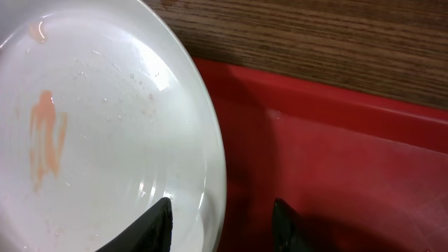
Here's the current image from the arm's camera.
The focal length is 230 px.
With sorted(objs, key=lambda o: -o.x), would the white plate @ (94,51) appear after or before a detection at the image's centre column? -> after
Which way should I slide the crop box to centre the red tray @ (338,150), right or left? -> right
